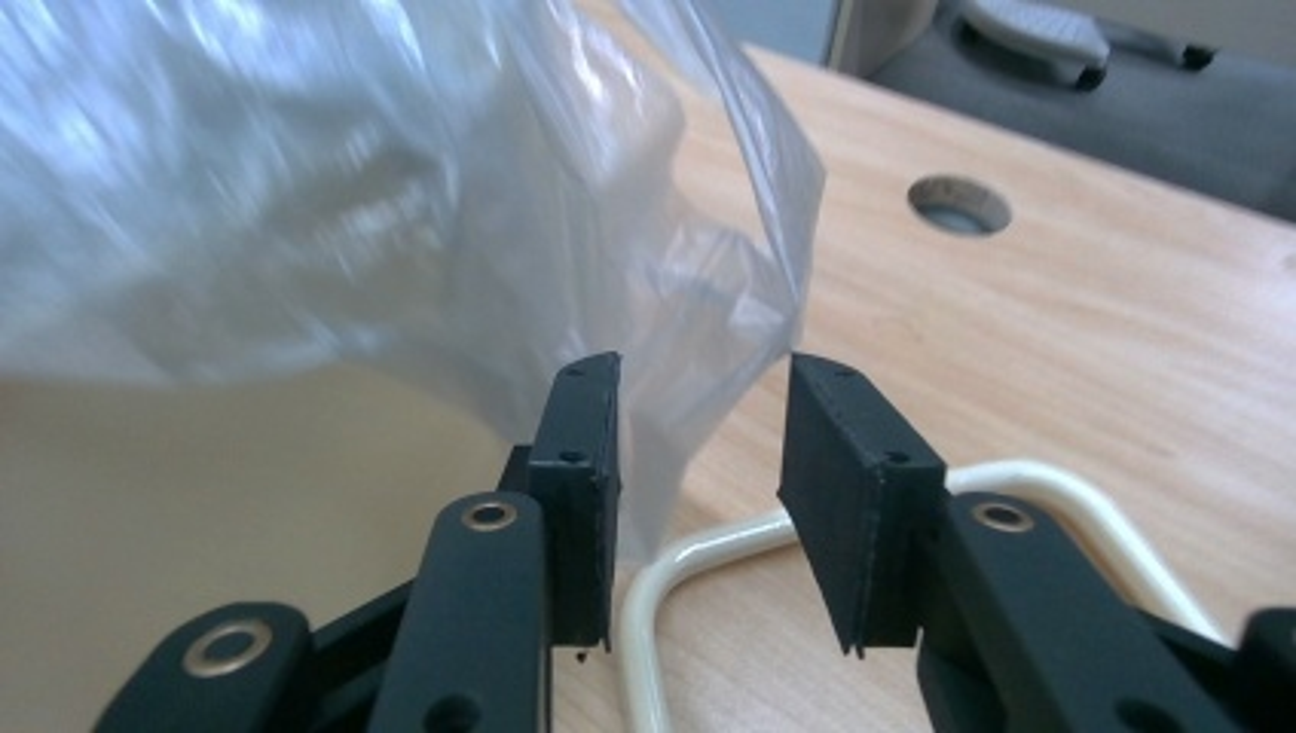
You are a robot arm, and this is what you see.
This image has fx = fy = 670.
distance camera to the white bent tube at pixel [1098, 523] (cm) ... 20.2
